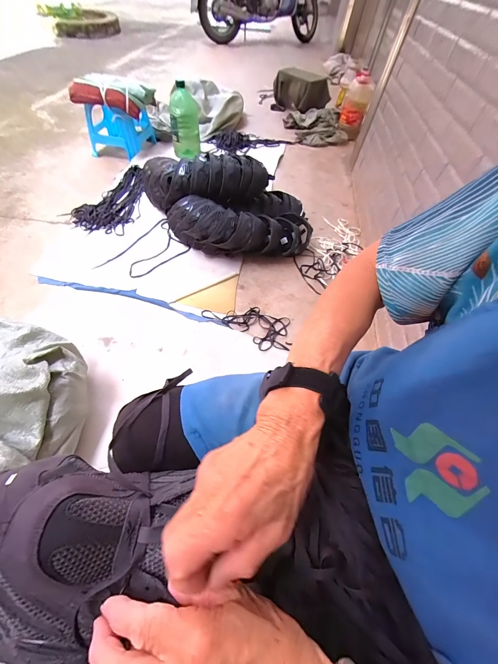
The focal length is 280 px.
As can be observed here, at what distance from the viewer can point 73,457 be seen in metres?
0.28

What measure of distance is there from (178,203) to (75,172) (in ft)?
3.29

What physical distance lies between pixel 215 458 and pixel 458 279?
9.30 inches

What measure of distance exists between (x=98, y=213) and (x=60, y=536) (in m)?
1.43

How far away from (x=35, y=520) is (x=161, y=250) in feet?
3.71

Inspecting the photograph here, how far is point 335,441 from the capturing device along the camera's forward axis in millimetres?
307

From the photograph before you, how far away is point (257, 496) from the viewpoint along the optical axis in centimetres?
17.7

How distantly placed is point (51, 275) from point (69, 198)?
619mm

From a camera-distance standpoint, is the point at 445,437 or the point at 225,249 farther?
the point at 225,249

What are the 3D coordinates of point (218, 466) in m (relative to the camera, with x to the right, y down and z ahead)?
(-0.022, 0.094, 0.199)

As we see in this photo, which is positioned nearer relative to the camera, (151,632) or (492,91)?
(151,632)

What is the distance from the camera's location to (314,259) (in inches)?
49.41

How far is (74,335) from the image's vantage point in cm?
91.7

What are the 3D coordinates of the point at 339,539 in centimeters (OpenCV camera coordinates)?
(8.5, 19.3, 26.4)

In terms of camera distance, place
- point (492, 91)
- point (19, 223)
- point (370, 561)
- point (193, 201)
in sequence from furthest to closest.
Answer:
1. point (19, 223)
2. point (193, 201)
3. point (492, 91)
4. point (370, 561)

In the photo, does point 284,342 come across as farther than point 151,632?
Yes

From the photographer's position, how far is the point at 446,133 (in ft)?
2.73

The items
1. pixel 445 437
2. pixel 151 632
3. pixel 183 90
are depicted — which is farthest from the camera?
pixel 183 90

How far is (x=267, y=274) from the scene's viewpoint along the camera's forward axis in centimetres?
117.6

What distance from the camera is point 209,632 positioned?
164 millimetres

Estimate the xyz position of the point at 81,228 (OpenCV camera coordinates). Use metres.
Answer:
(-0.745, -0.463, 1.261)

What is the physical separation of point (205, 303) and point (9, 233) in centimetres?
95.9

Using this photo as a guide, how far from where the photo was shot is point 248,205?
127.3 centimetres
